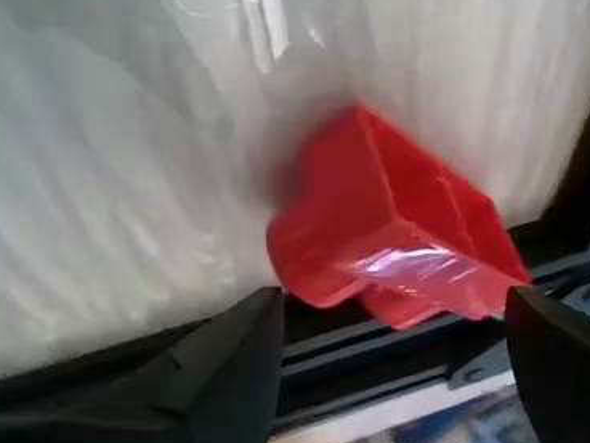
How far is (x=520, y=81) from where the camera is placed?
0.127 m

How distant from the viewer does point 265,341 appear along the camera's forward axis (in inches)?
3.59

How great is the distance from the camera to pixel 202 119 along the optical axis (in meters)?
0.114

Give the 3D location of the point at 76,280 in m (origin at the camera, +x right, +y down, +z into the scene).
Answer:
(-0.058, 0.016, 0.142)

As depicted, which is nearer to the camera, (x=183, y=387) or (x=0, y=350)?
(x=183, y=387)

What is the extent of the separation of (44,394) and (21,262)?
0.172 ft

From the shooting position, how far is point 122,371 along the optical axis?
16.4 cm

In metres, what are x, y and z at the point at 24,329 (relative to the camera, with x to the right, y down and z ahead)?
(-0.076, 0.031, 0.152)

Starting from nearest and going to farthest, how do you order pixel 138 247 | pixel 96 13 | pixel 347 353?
pixel 96 13, pixel 138 247, pixel 347 353

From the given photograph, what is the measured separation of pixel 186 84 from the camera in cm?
10.7

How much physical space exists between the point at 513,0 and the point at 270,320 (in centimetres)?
8.6

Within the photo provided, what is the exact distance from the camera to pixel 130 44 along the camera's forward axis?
3.86 inches

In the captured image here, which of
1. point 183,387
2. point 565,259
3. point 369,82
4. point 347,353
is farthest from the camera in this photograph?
point 347,353

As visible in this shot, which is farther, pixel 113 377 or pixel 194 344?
pixel 113 377

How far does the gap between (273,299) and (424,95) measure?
6.2cm

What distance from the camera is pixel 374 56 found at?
0.367 feet

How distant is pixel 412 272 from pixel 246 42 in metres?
0.057

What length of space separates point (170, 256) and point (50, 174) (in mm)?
39

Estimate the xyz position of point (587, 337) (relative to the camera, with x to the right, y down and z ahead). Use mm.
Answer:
(45, 18, 75)

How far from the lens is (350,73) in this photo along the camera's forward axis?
0.114 metres

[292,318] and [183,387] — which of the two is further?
[292,318]

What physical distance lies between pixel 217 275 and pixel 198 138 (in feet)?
0.166

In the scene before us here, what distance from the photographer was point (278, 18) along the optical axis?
0.101 meters
